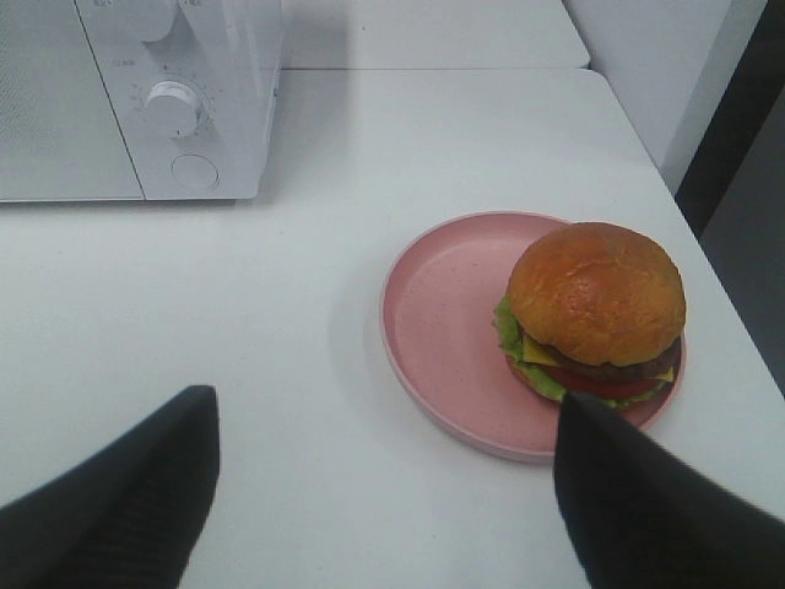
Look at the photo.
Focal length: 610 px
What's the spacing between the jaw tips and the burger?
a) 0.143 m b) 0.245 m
b
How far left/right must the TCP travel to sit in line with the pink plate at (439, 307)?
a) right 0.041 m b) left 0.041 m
a
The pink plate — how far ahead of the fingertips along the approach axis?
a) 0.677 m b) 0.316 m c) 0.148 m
b
